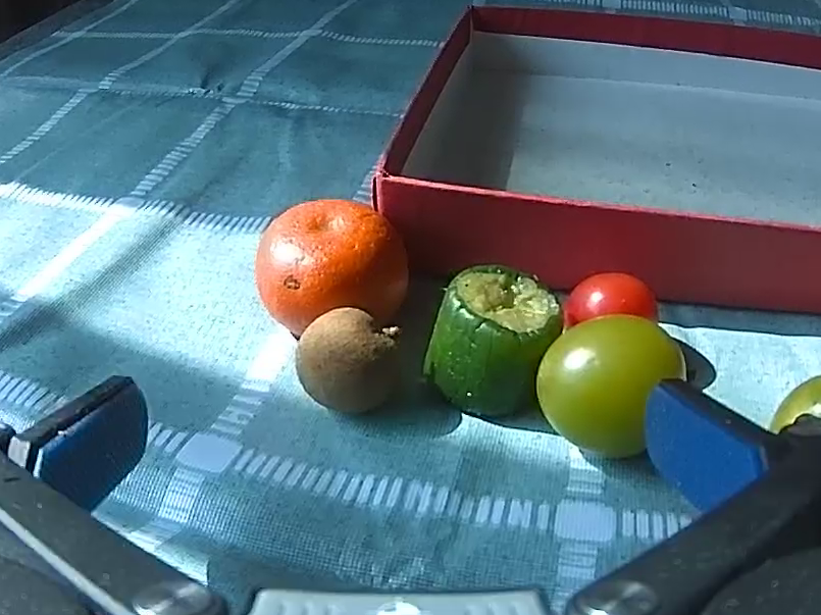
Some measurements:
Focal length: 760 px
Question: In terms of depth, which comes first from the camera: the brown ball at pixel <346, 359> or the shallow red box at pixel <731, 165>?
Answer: The brown ball.

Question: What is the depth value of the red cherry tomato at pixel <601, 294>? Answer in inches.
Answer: Around 7.7 inches.

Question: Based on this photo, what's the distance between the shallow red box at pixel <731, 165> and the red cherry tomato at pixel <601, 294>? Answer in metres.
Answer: Around 0.140 metres.

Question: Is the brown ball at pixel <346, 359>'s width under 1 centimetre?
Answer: No.

